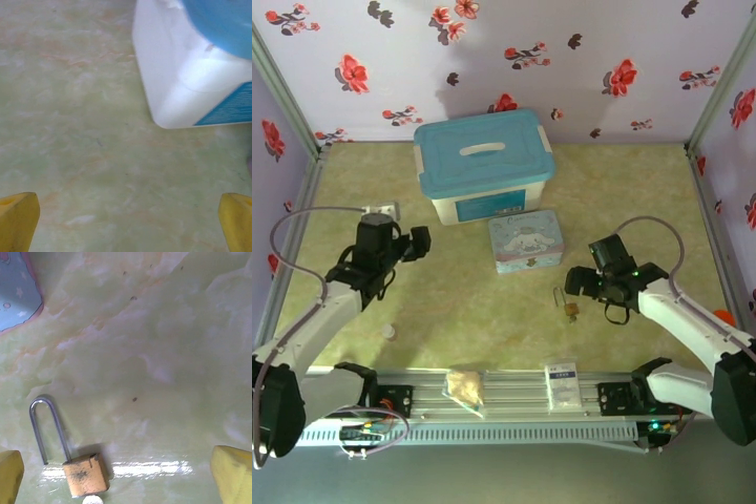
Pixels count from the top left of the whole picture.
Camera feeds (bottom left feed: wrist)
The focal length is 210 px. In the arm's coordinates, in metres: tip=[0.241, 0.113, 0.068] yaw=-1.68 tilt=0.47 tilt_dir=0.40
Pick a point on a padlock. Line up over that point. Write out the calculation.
Padlock: at (85, 475)
Going straight down, the gripper lands at: (135, 426)
Gap right in the image ≈ -0.035 m
Gap up in the image ≈ -0.034 m
Image right, in the arm's axes = (cos(yaw), sin(yaw)) = (cos(-1.68), sin(-1.68)) = (-0.109, -0.994)
Image up, in the arm's axes = (-sin(yaw), cos(yaw)) = (0.994, -0.109)
Move = gap right × image right + gap up × image up = -0.035 × (-0.109, -0.994) + (-0.034) × (0.994, -0.109) = (-0.030, 0.038) m
Target = tip + move = (0.241, 0.113) + (-0.030, 0.038) = (0.211, 0.151) m
Distance to move = √((-0.030)² + 0.038²) = 0.048 m
Already lined up (within 0.02 m)? 0.048 ≥ 0.02, so no
